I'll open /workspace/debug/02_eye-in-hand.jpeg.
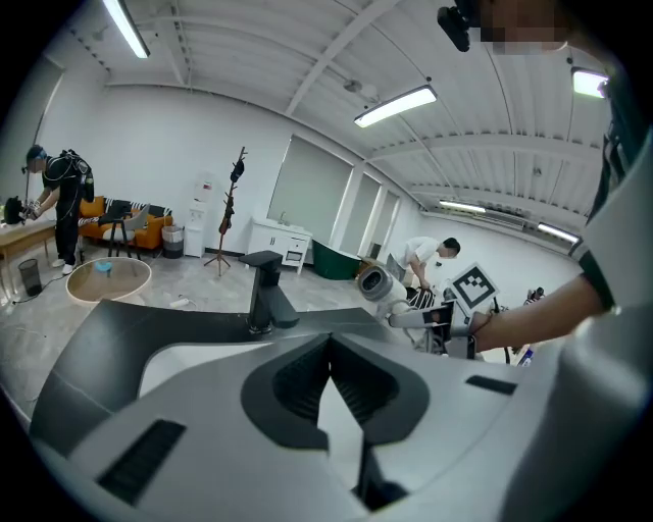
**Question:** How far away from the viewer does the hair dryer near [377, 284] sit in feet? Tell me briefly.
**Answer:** Around 0.9 feet.

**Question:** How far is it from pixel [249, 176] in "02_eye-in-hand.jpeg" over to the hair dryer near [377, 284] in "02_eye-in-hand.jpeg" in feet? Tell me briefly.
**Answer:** Just about 9.2 feet.

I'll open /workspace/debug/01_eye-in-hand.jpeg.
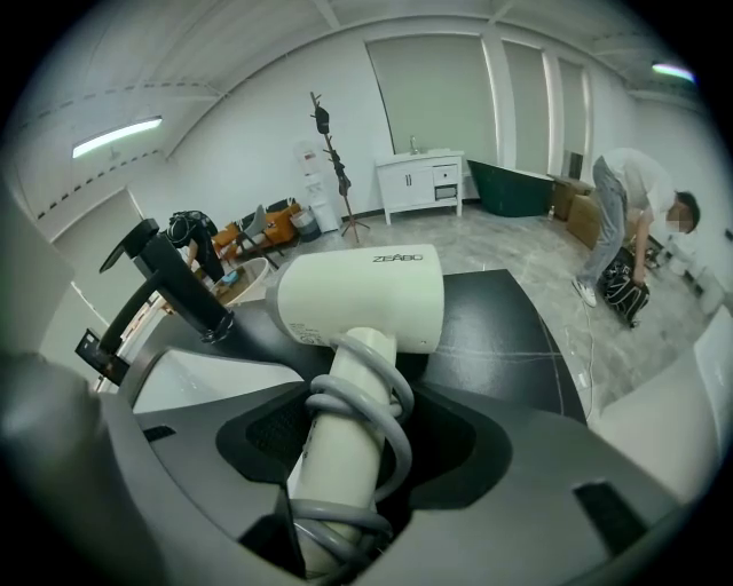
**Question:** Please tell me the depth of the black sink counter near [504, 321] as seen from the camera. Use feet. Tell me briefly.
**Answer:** It's roughly 0.4 feet from the lens.

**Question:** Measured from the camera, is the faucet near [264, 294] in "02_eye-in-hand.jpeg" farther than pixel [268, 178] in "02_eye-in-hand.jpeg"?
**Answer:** no

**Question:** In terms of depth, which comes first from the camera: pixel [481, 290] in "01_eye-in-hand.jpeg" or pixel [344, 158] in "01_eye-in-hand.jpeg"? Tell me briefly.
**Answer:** Pixel [481, 290] in "01_eye-in-hand.jpeg", by the look of it.

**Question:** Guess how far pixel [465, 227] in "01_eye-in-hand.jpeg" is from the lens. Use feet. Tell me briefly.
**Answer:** About 5.5 feet from the camera.

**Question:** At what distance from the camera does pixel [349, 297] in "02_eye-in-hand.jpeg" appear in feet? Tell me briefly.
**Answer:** 8.2 feet or so.

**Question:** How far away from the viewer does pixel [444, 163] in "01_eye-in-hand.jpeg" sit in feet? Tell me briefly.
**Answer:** Depth: 5.0 feet.

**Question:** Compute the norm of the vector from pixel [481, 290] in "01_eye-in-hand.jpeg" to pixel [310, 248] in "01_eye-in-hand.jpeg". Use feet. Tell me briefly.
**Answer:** About 7.5 feet.

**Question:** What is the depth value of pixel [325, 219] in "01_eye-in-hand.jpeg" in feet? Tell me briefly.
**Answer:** 7.6 feet or so.

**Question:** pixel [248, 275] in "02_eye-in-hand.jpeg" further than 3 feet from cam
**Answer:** yes

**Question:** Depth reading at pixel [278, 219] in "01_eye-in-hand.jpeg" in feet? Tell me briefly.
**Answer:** 6.9 feet.

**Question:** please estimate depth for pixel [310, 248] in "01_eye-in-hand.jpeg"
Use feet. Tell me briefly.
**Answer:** Maybe 7.2 feet.

